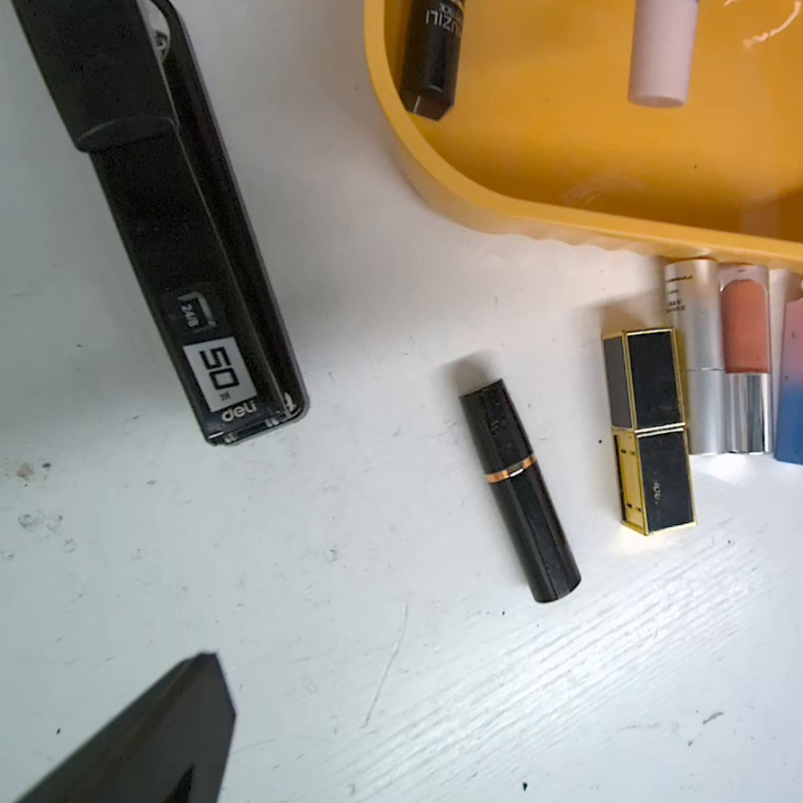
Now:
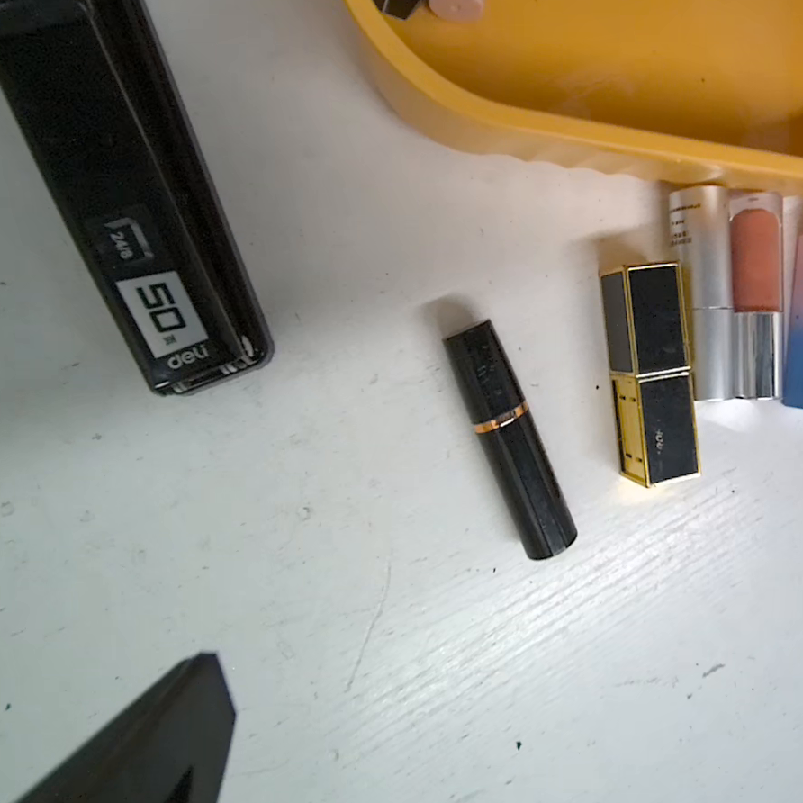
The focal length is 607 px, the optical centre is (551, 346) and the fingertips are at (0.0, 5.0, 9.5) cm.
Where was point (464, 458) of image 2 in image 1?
[477, 505]
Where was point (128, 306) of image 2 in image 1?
[191, 367]
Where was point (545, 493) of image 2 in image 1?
[552, 540]
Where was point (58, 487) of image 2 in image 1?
[115, 527]
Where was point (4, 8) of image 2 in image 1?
[110, 125]
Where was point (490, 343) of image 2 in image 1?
[502, 400]
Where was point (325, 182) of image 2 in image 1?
[359, 258]
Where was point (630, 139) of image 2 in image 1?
[627, 226]
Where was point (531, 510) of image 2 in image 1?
[538, 556]
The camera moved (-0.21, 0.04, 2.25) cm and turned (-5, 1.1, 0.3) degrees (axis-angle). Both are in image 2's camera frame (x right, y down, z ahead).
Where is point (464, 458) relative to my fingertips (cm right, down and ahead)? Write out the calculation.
Same point in image 1: (477, 505)
Lens distortion: small
With the camera's turn undone = (477, 505) rotated by (5, -1.1, -0.3) degrees = (467, 450)
Disparity in y = 450 - 458 = -8 px, too small to triangulate
Estimated depth ≈ 21.6 cm
Right of the camera ≈ -3.1 cm
Down from the camera ≈ 3.7 cm
From the fingertips = (right, down, depth) - fingertips = (-3.1, 3.7, 21.6) - (0.0, 5.0, 9.5) = (-3.1, -1.3, 12.1) cm
Between the fingers? no
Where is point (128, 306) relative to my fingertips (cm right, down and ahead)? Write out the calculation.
Same point in image 1: (191, 367)
Lens distortion: small
With the camera's turn undone = (191, 367) rotated by (5, -1.1, -0.3) degrees = (175, 316)
Disparity in x = 175 - 128 = 47 px
Pixels from centre = 175 - 551 = -376 px
Depth = (focal length × move right - pixels from centre × move ahead) / disparity = (607 × (-0.21) - (-376) × 2.25) / 47 = (-127.47 - (-846)) / 47 = 718.53 / 47 = 15.3 cm
Right of the camera = (x - centre x) × depth / focal length = (128 - 551) × 15.3 / 607 = -10.7 cm
Down from the camera = (y - centre y) × depth / focal length = (306 - 346) × 15.3 / 607 = -1.0 cm
From the fingertips = (right, down, depth) - fingertips = (-10.7, -1.0, 15.3) - (0.0, 5.0, 9.5) = (-10.7, -6.0, 5.8) cm
Between the fingers? no
